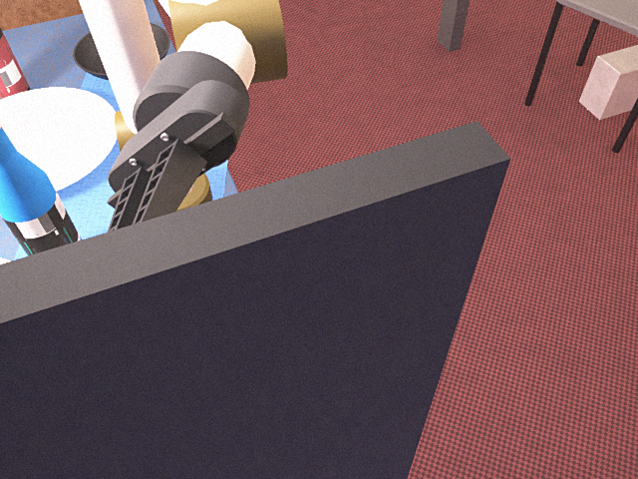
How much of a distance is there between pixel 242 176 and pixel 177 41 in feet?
5.56

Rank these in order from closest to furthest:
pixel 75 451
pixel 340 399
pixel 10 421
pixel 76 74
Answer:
pixel 10 421 < pixel 75 451 < pixel 340 399 < pixel 76 74

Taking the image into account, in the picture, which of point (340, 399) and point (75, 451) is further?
point (340, 399)

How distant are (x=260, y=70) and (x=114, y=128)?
476 millimetres

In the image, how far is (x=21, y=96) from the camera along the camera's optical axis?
2.909 feet

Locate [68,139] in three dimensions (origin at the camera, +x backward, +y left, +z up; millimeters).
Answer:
(-850, 368, 147)

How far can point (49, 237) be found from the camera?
0.63 metres

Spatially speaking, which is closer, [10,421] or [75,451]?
[10,421]

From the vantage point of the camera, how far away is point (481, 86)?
94.16 inches

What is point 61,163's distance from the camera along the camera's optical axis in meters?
0.82

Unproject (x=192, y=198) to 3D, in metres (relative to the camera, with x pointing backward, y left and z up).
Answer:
(-0.728, 0.159, 0.052)

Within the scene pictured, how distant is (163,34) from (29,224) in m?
0.49

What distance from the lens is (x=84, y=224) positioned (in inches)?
29.56

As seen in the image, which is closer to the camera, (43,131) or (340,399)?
(340,399)

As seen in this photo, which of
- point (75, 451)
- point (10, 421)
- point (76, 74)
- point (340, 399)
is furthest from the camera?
point (76, 74)

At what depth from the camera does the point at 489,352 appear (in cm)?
162.8

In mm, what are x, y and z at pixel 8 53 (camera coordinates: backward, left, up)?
(-859, 461, 276)

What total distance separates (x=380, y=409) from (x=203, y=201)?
48.4 centimetres

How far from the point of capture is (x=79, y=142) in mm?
845

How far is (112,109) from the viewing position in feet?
2.82

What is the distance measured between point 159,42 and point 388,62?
1691 millimetres

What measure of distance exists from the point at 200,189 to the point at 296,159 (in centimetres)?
142.2

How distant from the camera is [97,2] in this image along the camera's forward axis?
501mm
